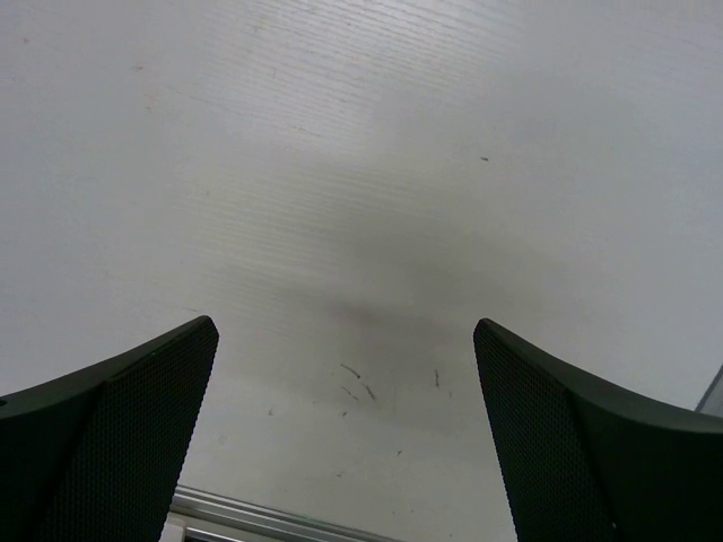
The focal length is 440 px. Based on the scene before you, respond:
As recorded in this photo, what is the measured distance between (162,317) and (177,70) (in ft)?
0.51

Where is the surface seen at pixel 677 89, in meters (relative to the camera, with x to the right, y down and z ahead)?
(0.168, -0.100, 0.232)

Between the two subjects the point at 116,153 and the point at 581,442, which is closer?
the point at 581,442

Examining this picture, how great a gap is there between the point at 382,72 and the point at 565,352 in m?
0.21

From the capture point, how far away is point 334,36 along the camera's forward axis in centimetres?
23.5

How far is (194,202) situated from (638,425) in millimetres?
261

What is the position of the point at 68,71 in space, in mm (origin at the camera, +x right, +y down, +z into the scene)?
(-168, -118, 250)

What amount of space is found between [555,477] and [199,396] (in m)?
0.10

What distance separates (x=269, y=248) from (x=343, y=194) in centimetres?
5.9

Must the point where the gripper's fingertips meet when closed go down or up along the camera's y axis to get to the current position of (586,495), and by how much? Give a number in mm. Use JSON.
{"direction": "down", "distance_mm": 21}

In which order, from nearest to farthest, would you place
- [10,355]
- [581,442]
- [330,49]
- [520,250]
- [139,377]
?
[581,442] < [139,377] < [330,49] < [520,250] < [10,355]

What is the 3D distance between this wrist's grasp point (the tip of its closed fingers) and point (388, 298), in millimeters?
136

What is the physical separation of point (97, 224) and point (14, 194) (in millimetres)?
55

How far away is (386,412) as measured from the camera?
314 mm

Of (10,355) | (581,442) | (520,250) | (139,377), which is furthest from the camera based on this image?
(10,355)

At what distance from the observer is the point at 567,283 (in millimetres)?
273

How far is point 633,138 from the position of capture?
0.794 feet

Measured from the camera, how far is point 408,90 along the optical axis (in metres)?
0.24

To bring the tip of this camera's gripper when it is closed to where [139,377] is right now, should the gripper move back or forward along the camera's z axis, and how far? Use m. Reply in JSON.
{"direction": "back", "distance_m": 0.050}

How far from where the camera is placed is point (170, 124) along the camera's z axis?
0.26m

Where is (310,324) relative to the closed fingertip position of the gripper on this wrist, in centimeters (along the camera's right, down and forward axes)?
(-2.8, 1.4, 14.4)

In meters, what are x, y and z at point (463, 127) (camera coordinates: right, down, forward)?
(0.057, -0.084, 0.246)

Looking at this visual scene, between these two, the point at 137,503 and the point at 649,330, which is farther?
the point at 649,330

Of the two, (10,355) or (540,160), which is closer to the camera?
(540,160)

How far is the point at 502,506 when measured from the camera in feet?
1.10

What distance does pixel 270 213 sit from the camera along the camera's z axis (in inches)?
10.66

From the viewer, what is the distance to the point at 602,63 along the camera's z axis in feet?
0.76
